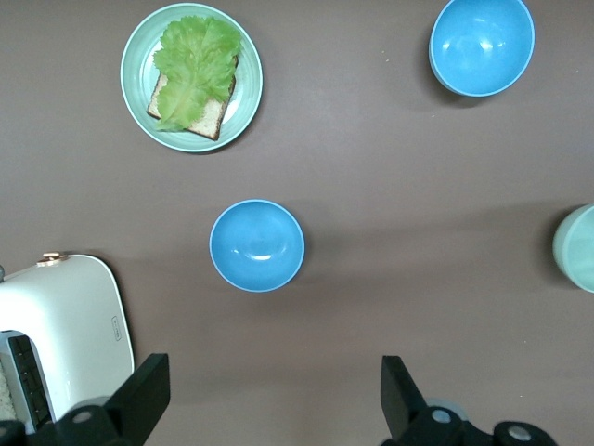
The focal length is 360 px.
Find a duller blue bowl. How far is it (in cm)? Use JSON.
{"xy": [257, 245], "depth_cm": 55.2}
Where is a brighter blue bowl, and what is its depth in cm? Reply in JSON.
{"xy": [483, 45], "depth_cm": 50.3}
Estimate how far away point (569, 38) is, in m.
0.509
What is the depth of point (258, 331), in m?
0.587
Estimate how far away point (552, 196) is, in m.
0.547
